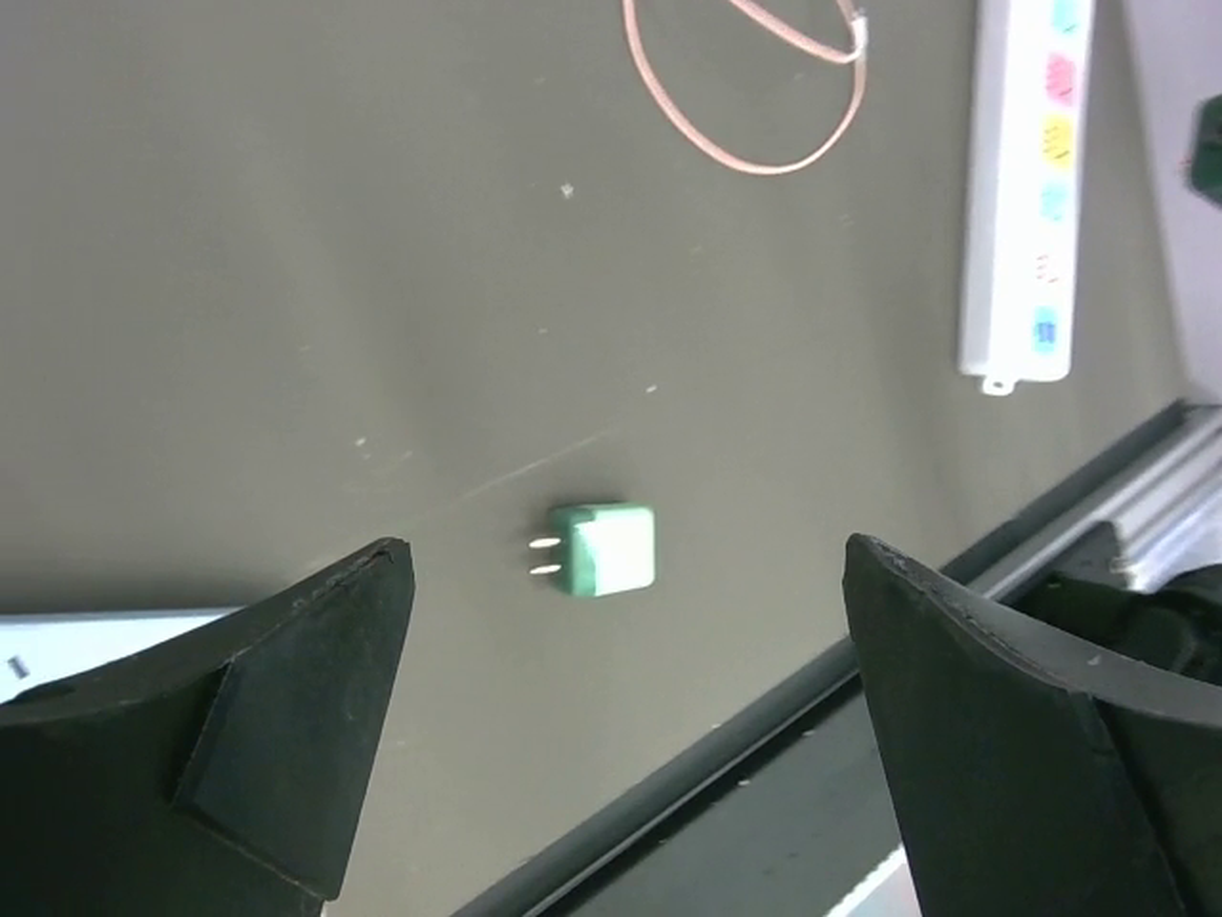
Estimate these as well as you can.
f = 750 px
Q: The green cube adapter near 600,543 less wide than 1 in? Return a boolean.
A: false
